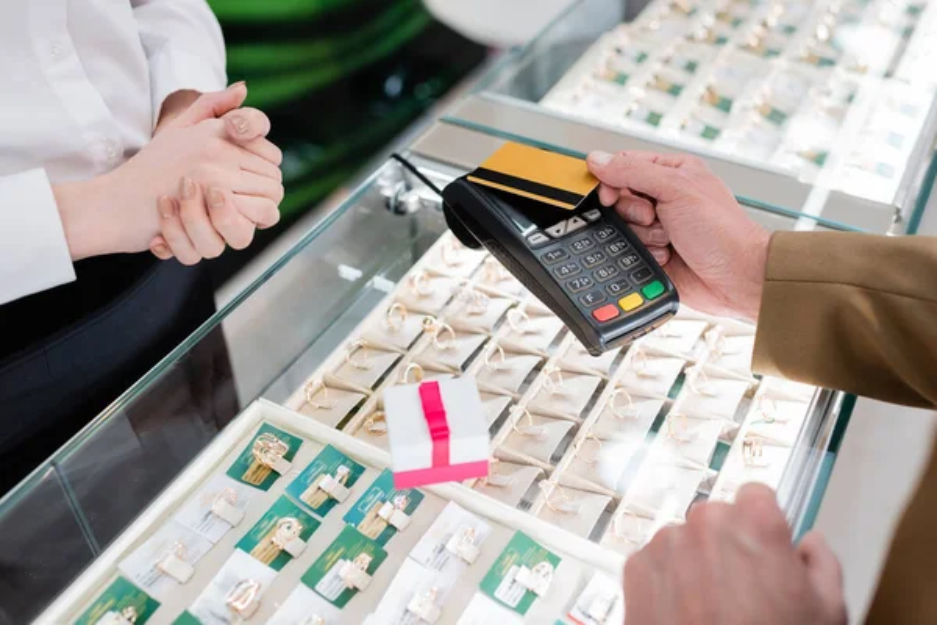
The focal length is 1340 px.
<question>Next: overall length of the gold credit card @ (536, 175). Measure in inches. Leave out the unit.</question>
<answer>3.4</answer>
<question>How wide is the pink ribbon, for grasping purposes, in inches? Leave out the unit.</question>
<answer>0.5</answer>
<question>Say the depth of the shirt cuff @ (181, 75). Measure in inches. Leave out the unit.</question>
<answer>40.9</answer>
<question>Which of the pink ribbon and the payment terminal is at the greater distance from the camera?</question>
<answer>payment terminal</answer>
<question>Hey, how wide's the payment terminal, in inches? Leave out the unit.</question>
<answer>3.1</answer>
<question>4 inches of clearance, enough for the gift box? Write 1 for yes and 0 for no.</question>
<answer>1</answer>
